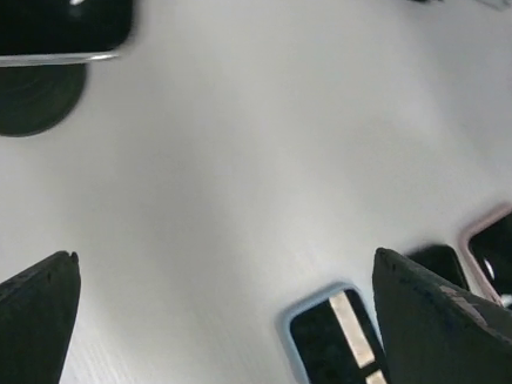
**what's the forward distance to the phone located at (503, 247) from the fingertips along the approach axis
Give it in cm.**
Approximately 17.7 cm

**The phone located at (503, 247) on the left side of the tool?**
Nope

